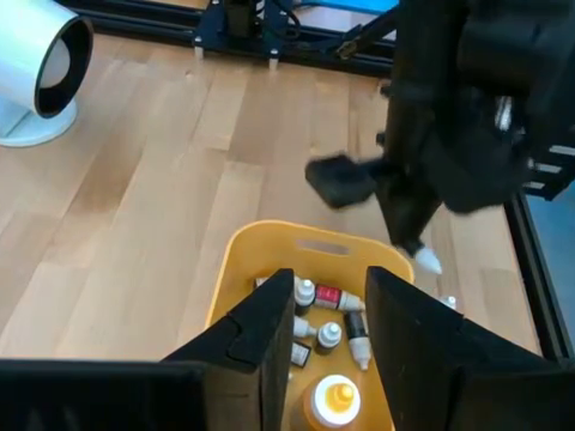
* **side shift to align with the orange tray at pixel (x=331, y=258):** Right by 1 inch.
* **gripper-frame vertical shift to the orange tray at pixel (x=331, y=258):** It's 4 inches down.
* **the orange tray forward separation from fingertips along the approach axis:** 8 inches.
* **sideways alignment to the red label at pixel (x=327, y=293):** Right by 1 inch.
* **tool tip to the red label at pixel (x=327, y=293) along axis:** 8 inches.
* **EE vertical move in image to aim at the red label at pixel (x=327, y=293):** Down.
